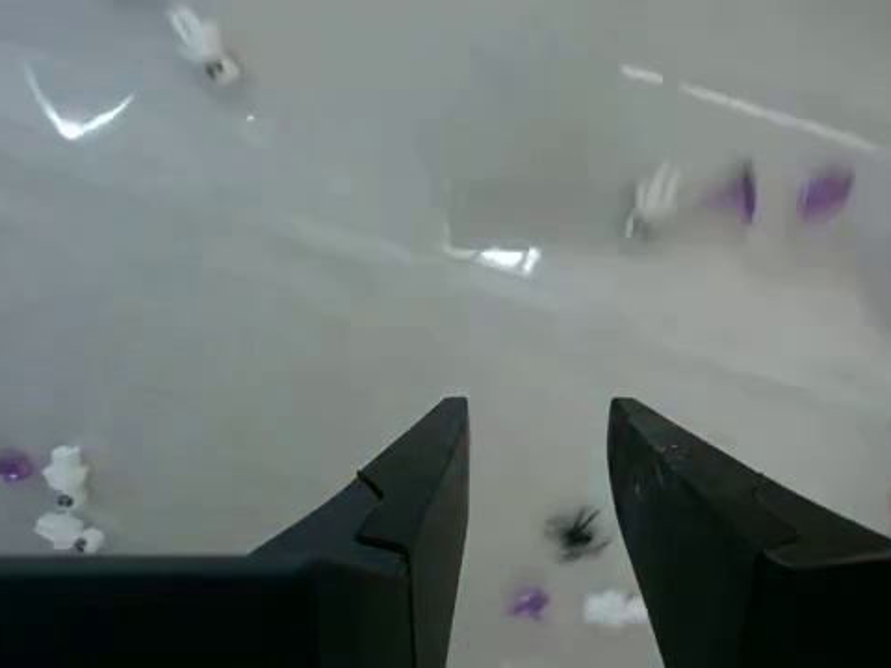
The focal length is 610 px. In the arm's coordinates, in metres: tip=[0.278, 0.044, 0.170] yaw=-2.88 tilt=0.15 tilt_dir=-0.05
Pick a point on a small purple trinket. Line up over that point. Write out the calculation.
Small purple trinket: pixel (6, 461)
Where the gripper would land: (573, 255)
Offset right in the picture ~ -0.306 m
Offset up in the picture ~ -0.121 m
Picture right, in the arm's axes = (cos(yaw), sin(yaw)) = (cos(-2.88), sin(-2.88)) = (-0.966, -0.259)
Picture up, in the arm's axes = (-sin(yaw), cos(yaw)) = (0.259, -0.966)
Move = offset right * picture right + offset up * picture up = -0.306 * (-0.966, -0.259) + (-0.121) * (0.259, -0.966) = (0.264, 0.196) m
Goal = tip + move = (0.278, 0.044) + (0.264, 0.196) = (0.542, 0.240) m
Distance to move = sqrt(0.264**2 + 0.196**2) = 0.329 m
Lined up before moving (within 0.02 m)? 0.329 >= 0.02, so no
